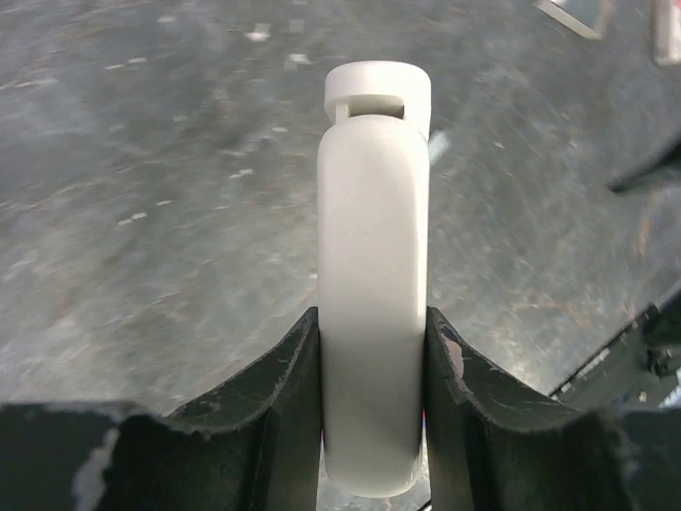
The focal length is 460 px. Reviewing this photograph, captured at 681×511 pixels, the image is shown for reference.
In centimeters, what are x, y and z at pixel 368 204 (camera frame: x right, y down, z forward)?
(0.7, -1.2, 11.2)

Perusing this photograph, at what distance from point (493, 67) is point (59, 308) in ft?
1.009

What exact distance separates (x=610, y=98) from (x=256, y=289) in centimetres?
33.1

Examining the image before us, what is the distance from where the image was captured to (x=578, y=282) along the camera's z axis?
0.389 metres

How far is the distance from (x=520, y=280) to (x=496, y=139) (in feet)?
0.375

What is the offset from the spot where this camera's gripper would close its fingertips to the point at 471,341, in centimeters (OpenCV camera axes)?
(9.1, 4.8, 20.2)

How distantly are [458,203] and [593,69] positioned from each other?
6.74 inches

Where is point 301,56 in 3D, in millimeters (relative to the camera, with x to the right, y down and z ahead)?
(-22, -115, 268)

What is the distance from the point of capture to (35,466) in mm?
32

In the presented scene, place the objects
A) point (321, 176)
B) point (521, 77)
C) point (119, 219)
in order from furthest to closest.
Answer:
point (521, 77) > point (119, 219) > point (321, 176)

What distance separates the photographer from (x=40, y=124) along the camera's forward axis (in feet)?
0.744

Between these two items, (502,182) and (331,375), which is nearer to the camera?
(331,375)

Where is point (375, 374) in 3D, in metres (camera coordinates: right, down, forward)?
(0.009, 0.031, 0.119)

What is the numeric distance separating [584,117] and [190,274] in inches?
12.82

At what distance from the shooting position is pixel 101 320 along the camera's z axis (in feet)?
0.819

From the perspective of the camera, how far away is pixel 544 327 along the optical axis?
1.247 feet

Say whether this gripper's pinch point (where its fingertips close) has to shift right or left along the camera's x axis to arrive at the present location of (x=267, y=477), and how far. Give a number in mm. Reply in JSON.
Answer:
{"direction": "left", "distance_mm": 22}

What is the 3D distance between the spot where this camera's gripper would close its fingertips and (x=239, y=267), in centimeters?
14.3

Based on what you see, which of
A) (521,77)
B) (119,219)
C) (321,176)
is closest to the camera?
(321,176)

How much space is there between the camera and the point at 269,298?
0.928 ft

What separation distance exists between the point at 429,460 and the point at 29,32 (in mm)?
248

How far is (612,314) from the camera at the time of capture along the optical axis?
415 mm

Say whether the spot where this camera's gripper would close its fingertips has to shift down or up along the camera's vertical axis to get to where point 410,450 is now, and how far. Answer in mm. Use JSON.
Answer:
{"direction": "down", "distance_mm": 34}

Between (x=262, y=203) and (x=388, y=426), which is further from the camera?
(x=262, y=203)

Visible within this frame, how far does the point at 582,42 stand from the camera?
35.0 cm

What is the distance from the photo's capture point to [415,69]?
0.401ft
